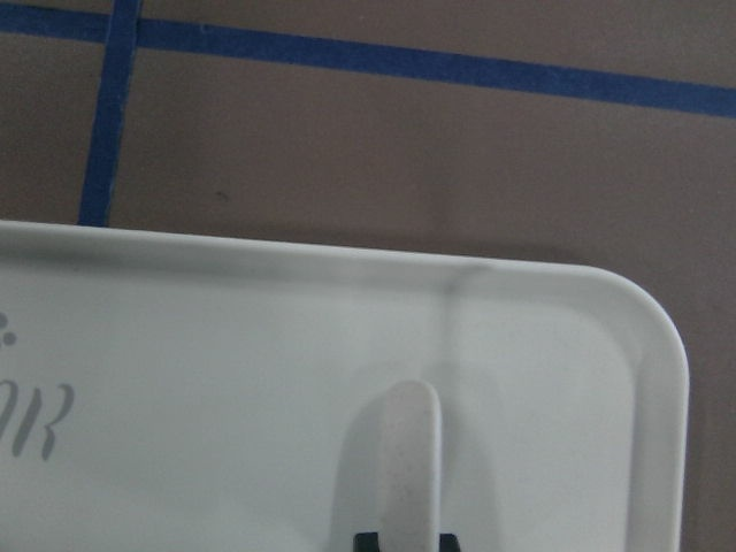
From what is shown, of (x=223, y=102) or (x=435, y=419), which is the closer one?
(x=435, y=419)

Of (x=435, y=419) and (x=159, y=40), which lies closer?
(x=435, y=419)

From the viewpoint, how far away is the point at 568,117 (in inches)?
6.79

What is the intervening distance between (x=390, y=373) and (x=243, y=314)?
4.9 centimetres

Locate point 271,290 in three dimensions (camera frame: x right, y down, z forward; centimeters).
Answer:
(-3.0, 0.4, 16.7)

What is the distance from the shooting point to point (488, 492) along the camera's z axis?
163 mm

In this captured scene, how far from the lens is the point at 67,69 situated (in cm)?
17.4

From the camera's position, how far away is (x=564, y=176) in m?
0.171

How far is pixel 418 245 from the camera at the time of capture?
0.171 metres

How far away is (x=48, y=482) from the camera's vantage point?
163 mm

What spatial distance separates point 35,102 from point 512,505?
0.198m

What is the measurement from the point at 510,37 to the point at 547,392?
0.115 meters

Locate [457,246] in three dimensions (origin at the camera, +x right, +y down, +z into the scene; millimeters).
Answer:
(28, -10, 171)

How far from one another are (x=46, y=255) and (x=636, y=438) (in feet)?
0.626

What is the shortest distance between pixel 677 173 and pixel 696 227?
0.060 feet

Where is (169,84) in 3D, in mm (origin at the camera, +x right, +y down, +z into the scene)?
(-65, -63, 174)

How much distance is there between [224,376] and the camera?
0.543ft

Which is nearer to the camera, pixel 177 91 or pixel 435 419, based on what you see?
pixel 435 419

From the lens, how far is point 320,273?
16.6 centimetres

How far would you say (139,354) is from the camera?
0.166m

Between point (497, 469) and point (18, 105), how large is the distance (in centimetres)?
19.2
